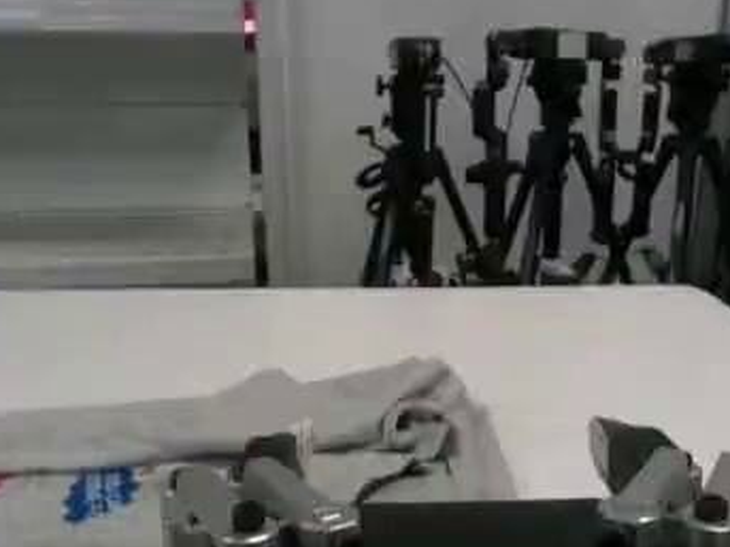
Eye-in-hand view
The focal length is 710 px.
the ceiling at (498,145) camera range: no ceiling in this image
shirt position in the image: (71,494)
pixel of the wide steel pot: not found
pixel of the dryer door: not in view
